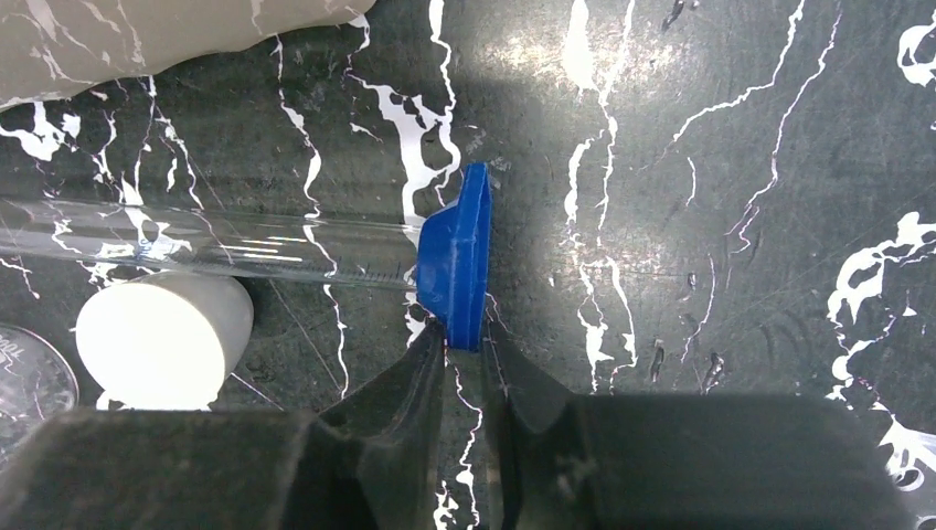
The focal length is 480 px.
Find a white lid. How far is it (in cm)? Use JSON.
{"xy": [150, 352], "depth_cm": 14.5}
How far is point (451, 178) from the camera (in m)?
0.160
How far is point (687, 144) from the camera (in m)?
0.153
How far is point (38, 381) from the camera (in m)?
0.193
